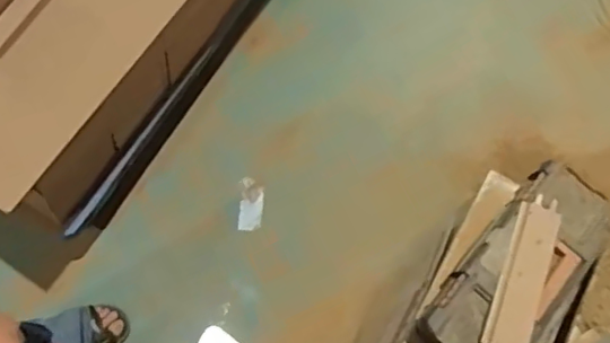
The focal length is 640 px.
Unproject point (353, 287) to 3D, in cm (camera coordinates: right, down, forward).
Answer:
(8.9, 22.4, 131.2)

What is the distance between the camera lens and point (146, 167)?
4.453ft

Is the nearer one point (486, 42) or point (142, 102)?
point (142, 102)

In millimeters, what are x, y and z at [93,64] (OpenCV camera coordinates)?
(-370, -186, 1069)

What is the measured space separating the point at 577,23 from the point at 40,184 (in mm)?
1340

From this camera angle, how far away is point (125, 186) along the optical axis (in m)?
1.31

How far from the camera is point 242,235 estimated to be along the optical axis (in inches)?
53.91

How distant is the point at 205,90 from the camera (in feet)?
4.70

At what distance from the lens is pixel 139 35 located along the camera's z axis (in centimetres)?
108.1

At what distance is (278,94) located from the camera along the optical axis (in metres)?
1.46

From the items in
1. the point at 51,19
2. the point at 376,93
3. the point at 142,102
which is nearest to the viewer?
the point at 51,19

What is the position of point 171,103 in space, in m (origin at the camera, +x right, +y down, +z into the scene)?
(-0.283, -0.144, 1.309)

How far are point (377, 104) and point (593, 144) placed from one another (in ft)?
1.67

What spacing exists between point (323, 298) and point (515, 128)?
598mm

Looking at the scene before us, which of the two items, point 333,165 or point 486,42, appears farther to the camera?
point 486,42

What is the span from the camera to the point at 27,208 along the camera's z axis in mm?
1077

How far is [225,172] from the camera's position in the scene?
55.40 inches

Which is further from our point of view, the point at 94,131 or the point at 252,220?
the point at 252,220

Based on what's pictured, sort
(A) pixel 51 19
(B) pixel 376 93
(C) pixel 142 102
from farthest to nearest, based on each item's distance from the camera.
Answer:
1. (B) pixel 376 93
2. (C) pixel 142 102
3. (A) pixel 51 19

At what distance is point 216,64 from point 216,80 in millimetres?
43

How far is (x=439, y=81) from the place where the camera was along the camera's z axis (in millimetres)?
1505

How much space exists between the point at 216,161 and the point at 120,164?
0.804 feet

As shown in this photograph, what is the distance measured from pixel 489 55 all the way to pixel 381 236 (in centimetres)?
53.5
